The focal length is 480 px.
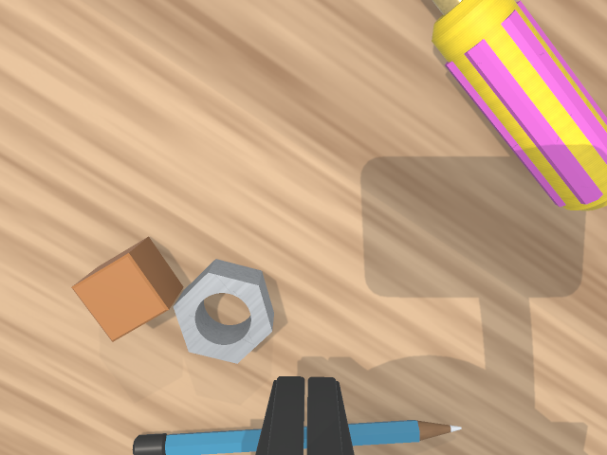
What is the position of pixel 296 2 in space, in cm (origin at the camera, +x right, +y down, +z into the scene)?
(-0.2, -6.2, 13.3)

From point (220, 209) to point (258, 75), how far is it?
0.134 feet

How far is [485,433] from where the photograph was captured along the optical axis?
16.5cm

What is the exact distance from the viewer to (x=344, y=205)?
0.146 m

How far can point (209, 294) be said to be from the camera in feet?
0.452

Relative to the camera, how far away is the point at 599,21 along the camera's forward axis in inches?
5.31

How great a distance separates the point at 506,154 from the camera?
14.3 centimetres

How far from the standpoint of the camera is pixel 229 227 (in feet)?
0.483

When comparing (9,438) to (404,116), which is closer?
(404,116)

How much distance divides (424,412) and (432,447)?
1.4 centimetres

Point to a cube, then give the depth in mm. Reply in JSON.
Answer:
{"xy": [129, 289], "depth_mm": 131}

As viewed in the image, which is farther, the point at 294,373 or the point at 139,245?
the point at 294,373

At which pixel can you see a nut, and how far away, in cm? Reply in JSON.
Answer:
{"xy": [218, 334], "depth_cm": 14.7}

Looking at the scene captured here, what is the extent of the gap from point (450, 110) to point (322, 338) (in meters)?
0.081

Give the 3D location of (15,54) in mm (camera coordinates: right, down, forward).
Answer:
(-81, -49, 135)

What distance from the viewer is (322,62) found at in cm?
13.6

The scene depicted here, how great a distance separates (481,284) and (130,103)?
120mm

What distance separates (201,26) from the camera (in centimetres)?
13.4

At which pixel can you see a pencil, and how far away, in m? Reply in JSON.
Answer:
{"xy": [251, 436], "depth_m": 0.158}

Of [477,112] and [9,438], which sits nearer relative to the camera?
[477,112]
